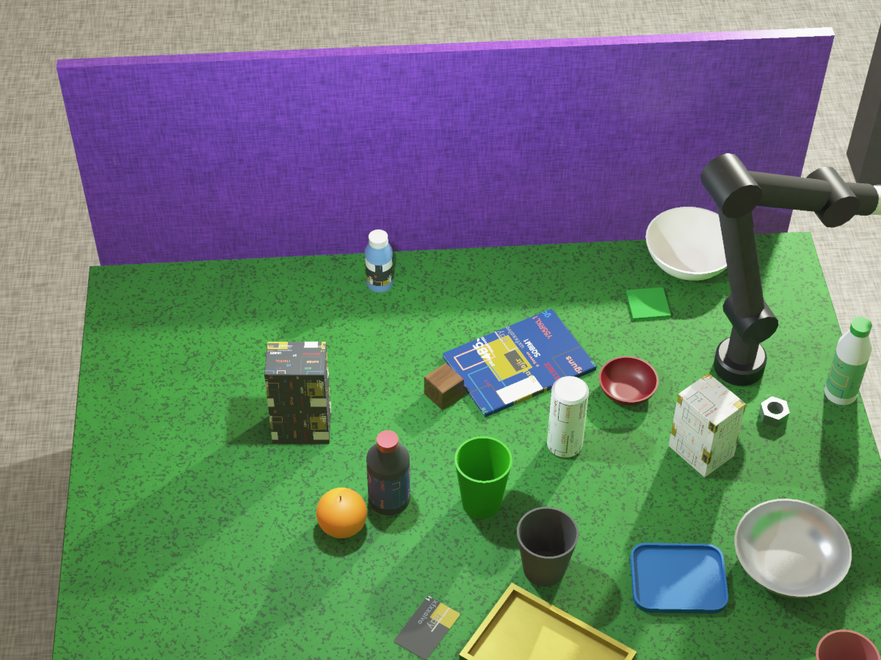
Q1. The spot at column 724, row 417: more than 20 ft from the lens or not?
A1. Nope

Q2. Distance of the card seen at column 426, row 628 from the lens? Tell me briefly.
A2. Roughly 7.3 ft from the viewpoint.

Q3. the depth at the cup seen at column 482, row 474? Tell me briefly.
A3. 7.7 ft from the camera.

